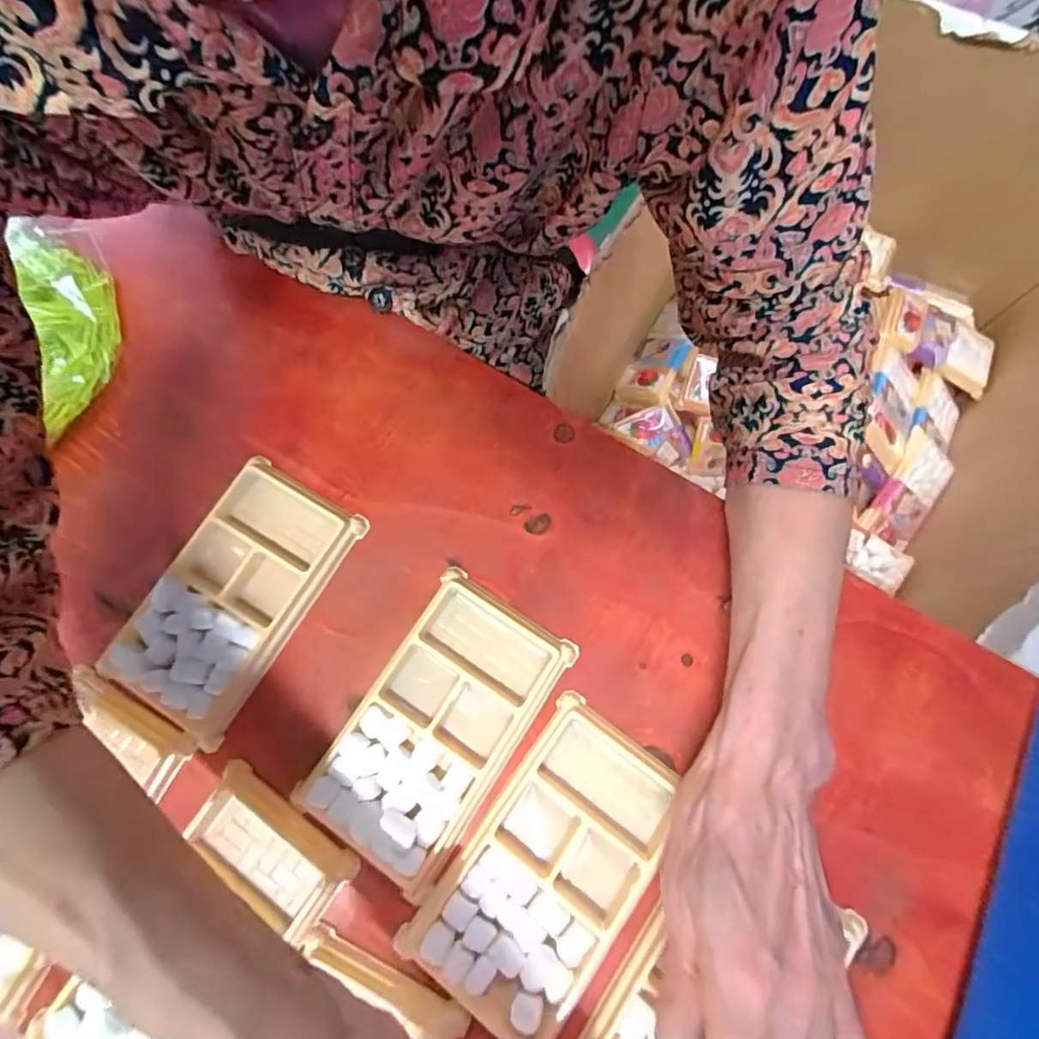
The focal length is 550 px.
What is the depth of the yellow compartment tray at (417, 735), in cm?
27.0
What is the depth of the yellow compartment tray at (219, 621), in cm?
29.2
